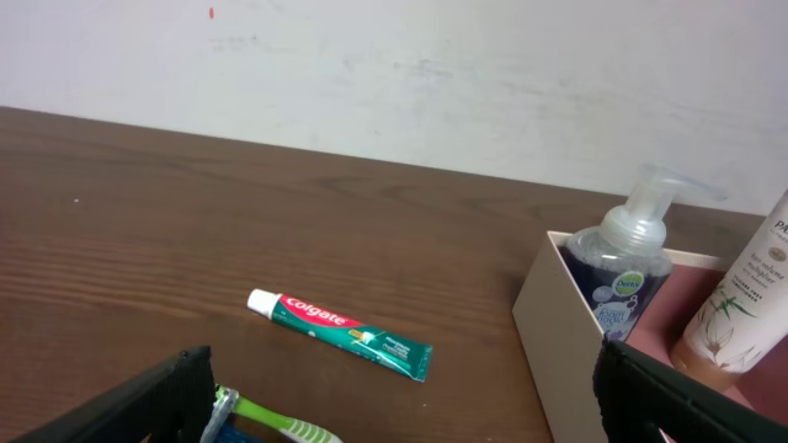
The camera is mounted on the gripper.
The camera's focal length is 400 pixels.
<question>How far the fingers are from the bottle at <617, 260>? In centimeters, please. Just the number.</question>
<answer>24.6</answer>
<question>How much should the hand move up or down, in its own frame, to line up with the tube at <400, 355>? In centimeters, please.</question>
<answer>down: 14.7</answer>
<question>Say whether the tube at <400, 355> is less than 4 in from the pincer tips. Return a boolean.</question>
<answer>False</answer>
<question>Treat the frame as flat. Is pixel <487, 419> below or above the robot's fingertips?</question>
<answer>Below</answer>
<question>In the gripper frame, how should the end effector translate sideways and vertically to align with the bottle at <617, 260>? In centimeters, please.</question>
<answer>right: 15.8, down: 7.7</answer>
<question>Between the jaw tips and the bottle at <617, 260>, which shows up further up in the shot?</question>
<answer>The bottle at <617, 260></answer>
